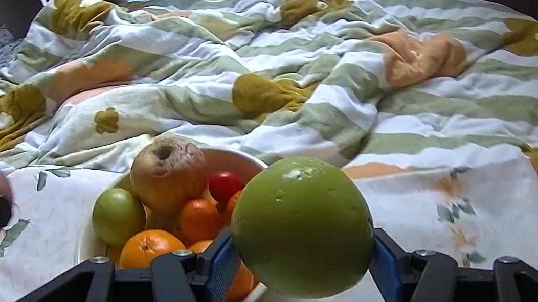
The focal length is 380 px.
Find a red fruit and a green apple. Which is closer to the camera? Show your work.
Red fruit: at (223, 184), depth ≈ 33.1 cm
Green apple: at (302, 222), depth ≈ 11.3 cm
Compare the depths: 11.3 < 33.1
Answer: green apple
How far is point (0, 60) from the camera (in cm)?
104.4
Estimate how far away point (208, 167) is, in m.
0.37
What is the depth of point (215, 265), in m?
0.10
